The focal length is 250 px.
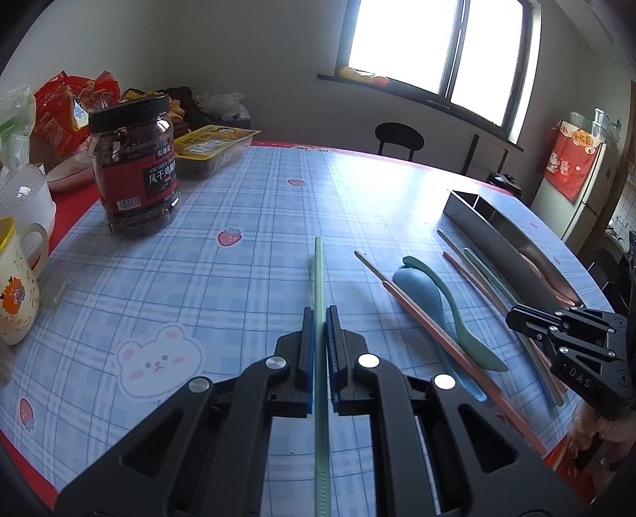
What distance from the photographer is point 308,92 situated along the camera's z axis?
1007 millimetres

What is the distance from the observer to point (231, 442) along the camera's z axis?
0.145 feet

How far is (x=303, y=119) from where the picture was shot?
1.092 meters

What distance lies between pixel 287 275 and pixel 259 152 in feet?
1.119

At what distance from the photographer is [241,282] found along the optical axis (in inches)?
7.60

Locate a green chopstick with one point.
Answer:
(319,275)

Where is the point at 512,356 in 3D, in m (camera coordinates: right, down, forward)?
(0.185, 0.096, 0.163)

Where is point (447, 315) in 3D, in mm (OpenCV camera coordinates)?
(118, 55, 196)

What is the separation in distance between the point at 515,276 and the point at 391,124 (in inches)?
39.79

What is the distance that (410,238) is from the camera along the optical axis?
286 mm

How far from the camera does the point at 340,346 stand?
88mm

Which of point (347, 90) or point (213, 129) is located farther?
point (347, 90)

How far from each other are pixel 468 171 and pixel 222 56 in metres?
1.620

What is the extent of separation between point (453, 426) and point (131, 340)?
0.190 meters

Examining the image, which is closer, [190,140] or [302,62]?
[190,140]

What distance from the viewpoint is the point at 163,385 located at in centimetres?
11.4

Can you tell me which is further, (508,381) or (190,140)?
(190,140)

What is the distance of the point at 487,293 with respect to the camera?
21.9 centimetres
